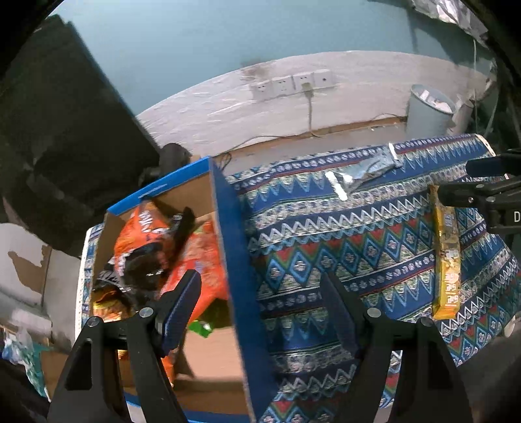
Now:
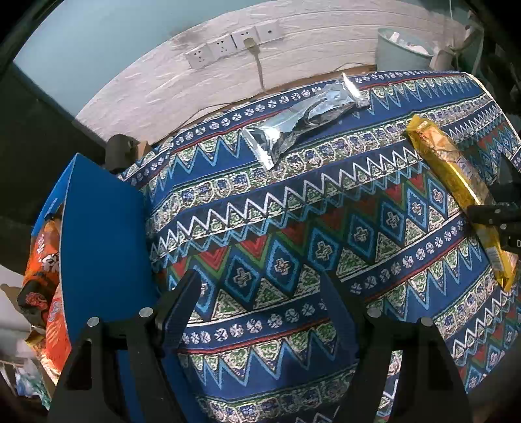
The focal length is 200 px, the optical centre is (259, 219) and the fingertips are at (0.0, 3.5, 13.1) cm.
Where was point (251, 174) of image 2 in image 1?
[331, 201]
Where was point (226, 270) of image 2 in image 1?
[317, 257]
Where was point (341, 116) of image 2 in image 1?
[385, 172]
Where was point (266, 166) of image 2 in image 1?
[341, 198]
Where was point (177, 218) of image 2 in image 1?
[283, 221]
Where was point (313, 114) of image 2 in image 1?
[372, 170]
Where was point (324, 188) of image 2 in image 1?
[373, 216]
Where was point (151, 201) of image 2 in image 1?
[251, 207]
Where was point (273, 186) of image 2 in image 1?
[345, 211]
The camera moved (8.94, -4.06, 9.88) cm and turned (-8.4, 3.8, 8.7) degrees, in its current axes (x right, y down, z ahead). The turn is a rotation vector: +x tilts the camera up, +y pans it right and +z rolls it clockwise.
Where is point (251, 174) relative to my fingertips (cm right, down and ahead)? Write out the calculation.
Match in image 1: (331, 201)
Lens distortion: too large to triangulate
Estimated depth ≈ 18.7 cm
Right of the camera = (x - centre x) · depth / focal length = (251 - 259) · 18.7 / 200 = -0.7 cm
Down from the camera = (y - centre y) · depth / focal length = (174 - 219) · 18.7 / 200 = -4.2 cm
Offset = (right, down, depth) - fingertips = (-0.7, -4.2, 18.7) - (0.0, 3.5, 13.1) = (-0.7, -7.7, 5.6) cm
Would the fingertips close on that exact spot? no
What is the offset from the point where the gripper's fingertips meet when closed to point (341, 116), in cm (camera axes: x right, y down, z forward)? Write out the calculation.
Match in image 1: (385, 172)
Lens distortion: too large to triangulate
Estimated depth ≈ 18.8 cm
Right of the camera ≈ 9.1 cm
Down from the camera ≈ -11.5 cm
Offset = (right, down, depth) - fingertips = (9.1, -11.5, 18.8) - (0.0, 3.5, 13.1) = (9.1, -15.0, 5.7) cm
Would the fingertips close on that exact spot? no
